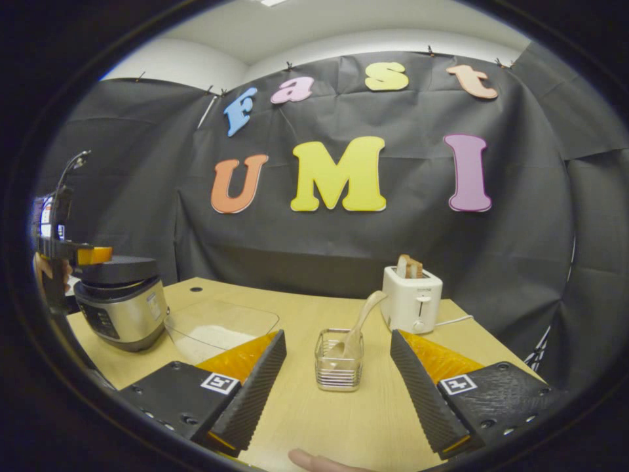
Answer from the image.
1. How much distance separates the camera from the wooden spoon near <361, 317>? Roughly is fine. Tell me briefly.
Approximately 33 cm.
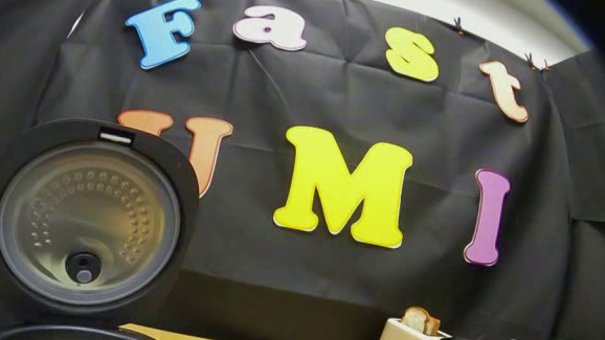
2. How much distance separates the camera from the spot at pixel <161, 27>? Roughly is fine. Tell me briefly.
Approximately 99 cm.
